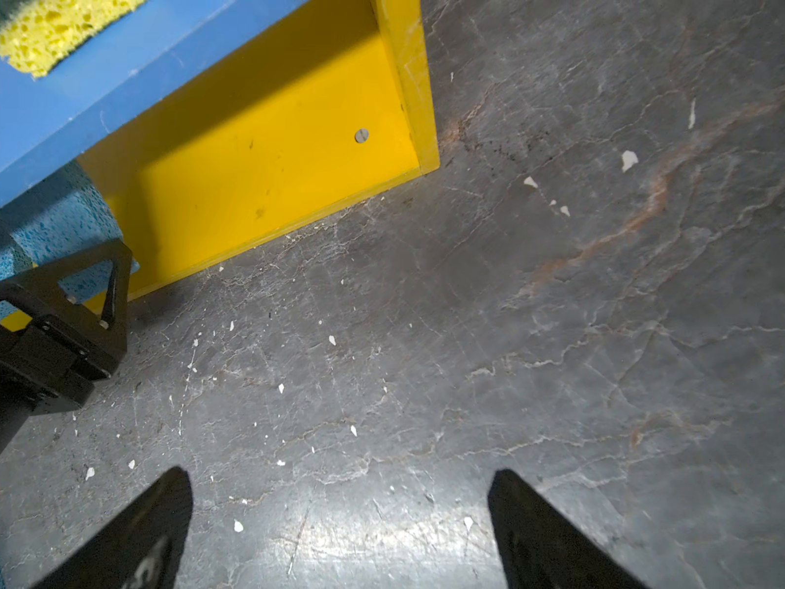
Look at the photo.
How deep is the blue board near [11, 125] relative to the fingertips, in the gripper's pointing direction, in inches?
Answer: 3.3 inches
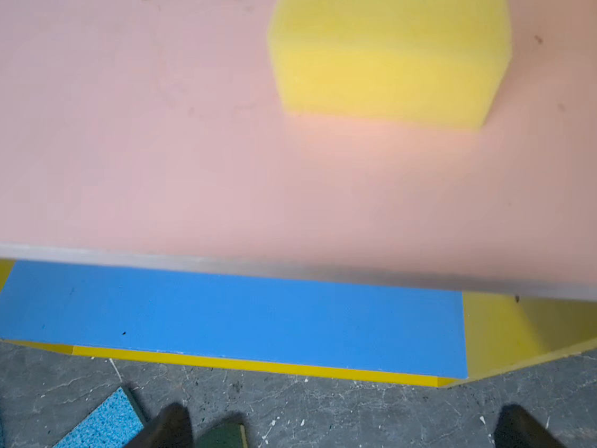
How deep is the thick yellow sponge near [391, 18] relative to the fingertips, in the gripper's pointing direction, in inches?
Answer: 2.2 inches
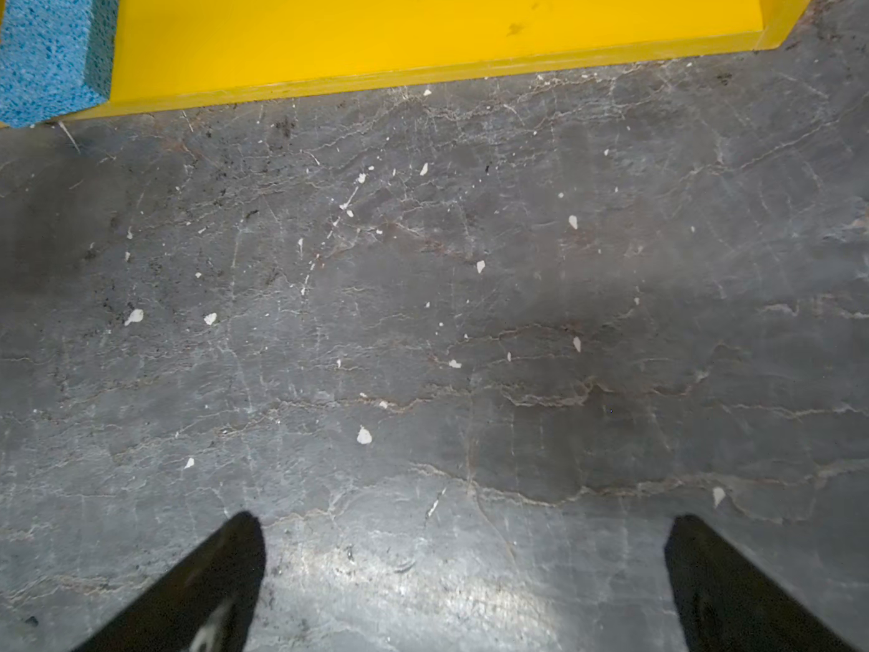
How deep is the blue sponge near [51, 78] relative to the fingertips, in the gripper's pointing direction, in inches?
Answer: 8.8 inches
